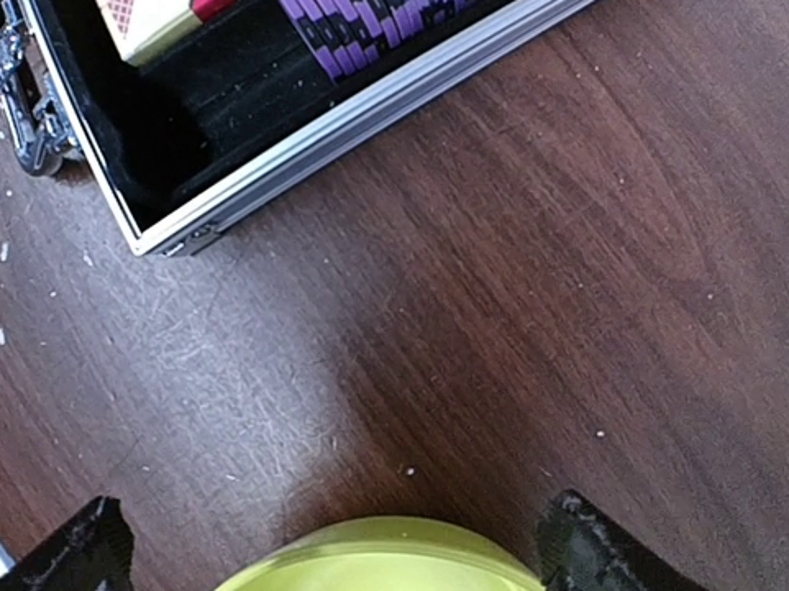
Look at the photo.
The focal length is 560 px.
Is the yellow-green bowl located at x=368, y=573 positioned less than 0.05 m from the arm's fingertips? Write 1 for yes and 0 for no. 0
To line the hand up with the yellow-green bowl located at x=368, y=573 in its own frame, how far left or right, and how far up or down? 0.012 m right; 0.076 m down
